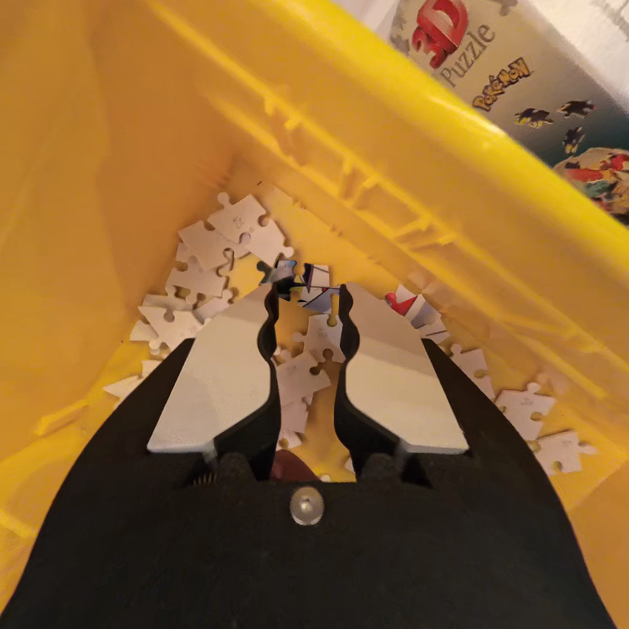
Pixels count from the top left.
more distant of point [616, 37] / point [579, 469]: point [579, 469]
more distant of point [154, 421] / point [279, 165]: point [279, 165]
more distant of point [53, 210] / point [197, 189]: point [197, 189]
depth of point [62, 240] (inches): 3.5
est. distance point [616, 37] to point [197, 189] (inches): 5.8
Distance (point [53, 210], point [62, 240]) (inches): 0.5
